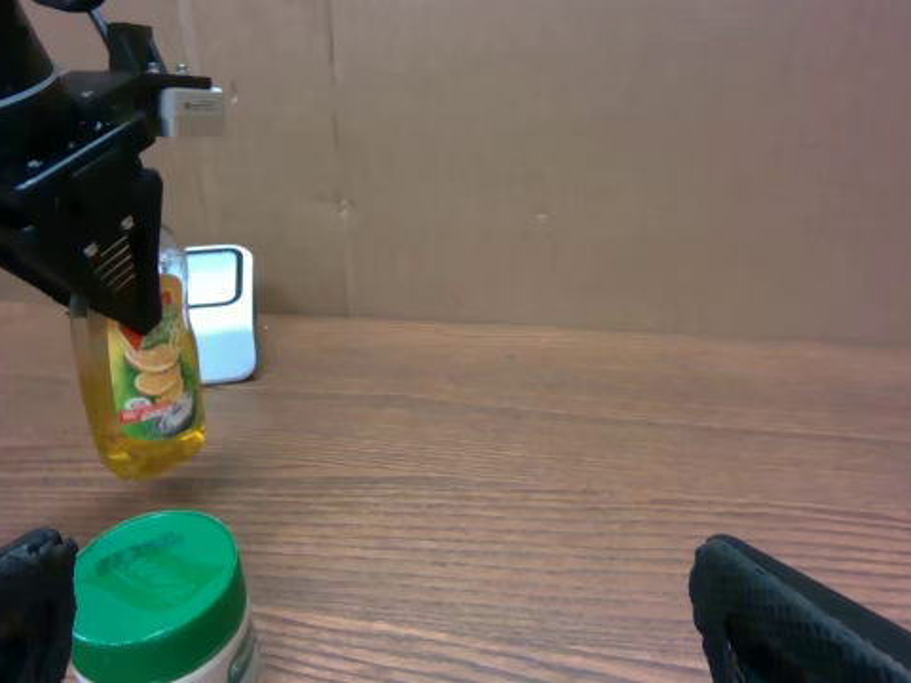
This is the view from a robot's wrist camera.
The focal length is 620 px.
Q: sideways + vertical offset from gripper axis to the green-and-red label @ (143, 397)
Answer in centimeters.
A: Left 13.6cm and down 9.2cm.
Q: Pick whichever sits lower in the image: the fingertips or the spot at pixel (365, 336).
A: The fingertips.
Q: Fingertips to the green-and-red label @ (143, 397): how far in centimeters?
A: About 26.6cm.
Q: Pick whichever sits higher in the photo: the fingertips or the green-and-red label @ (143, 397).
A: The green-and-red label @ (143, 397).
